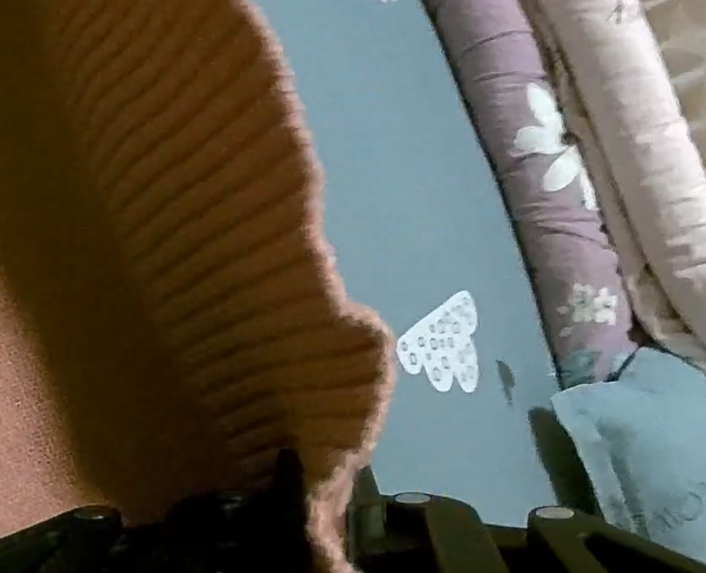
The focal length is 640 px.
how much farther the spot at (450, 452) is than the spot at (390, 448) (inches) = 2.3
how much farther the spot at (551, 261) is than the spot at (575, 554) (inches) = 23.0
how much farther the spot at (641, 517) is than the spot at (429, 423) (inches) = 5.3
viewer distance to the spot at (353, 271) (inches) = 15.1
real distance the spot at (353, 271) to the spot at (450, 452) (inches) = 5.6
the spot at (641, 517) → the spot at (429, 423) length (inches) = 11.5
